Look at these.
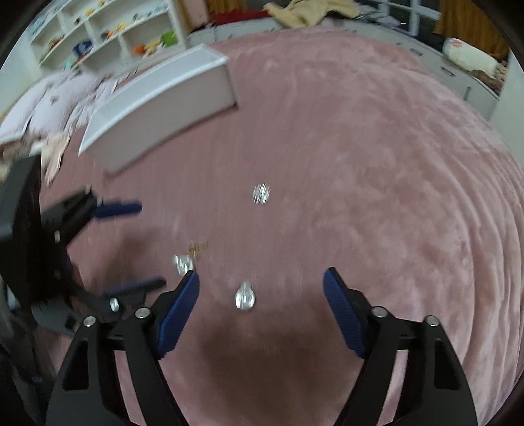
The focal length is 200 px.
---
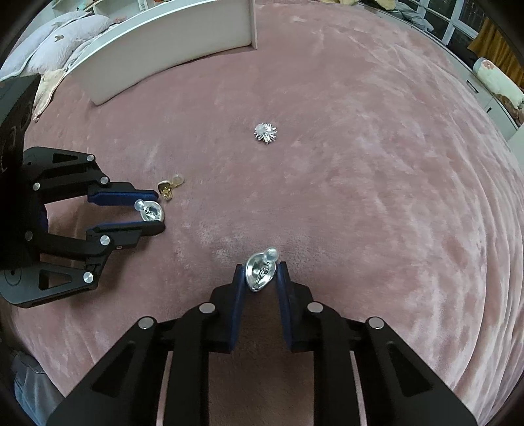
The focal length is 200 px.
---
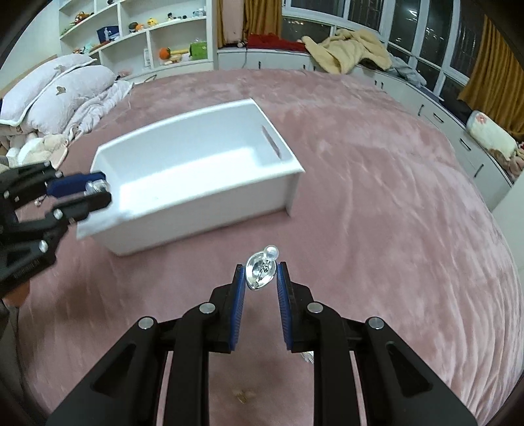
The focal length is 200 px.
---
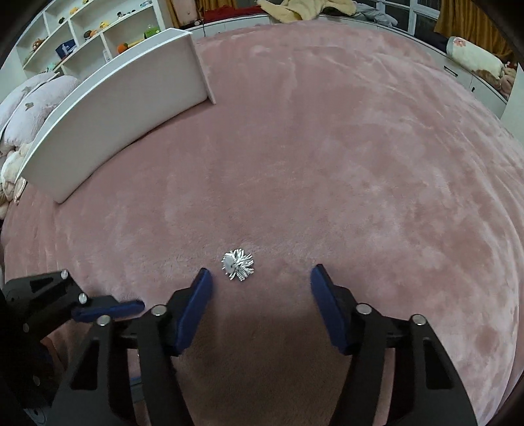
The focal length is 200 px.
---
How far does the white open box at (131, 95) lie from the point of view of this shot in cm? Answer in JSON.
{"result_cm": 15.6}
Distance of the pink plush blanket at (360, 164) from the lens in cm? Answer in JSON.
{"result_cm": 14.1}
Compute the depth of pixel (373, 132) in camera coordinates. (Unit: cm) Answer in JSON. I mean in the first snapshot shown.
{"result_cm": 25.1}
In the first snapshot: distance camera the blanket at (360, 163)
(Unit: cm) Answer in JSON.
{"result_cm": 23.0}
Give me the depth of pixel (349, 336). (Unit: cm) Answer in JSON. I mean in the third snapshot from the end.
{"result_cm": 6.4}
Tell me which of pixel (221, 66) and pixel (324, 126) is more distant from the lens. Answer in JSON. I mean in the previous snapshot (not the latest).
{"result": "pixel (221, 66)"}
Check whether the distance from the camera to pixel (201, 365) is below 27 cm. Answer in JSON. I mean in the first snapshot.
{"result": true}
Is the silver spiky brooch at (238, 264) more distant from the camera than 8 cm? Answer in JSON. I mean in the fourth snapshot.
{"result": true}
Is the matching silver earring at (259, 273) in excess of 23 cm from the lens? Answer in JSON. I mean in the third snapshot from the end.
{"result": false}
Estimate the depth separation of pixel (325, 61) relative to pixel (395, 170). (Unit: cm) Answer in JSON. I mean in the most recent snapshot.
{"result_cm": 9.9}
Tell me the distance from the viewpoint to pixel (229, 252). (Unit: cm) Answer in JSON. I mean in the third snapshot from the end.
{"result_cm": 12.9}
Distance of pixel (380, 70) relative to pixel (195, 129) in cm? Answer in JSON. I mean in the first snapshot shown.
{"result_cm": 48.2}
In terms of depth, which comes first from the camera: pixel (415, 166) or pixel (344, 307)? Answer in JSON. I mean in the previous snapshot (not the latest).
{"result": "pixel (344, 307)"}
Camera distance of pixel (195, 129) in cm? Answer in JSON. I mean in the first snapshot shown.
{"result_cm": 31.5}
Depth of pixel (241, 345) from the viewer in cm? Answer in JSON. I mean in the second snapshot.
{"result_cm": 10.3}
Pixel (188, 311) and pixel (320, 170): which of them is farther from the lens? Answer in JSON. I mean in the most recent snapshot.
{"result": "pixel (320, 170)"}
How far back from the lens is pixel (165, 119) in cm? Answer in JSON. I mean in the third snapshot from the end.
{"result_cm": 18.2}
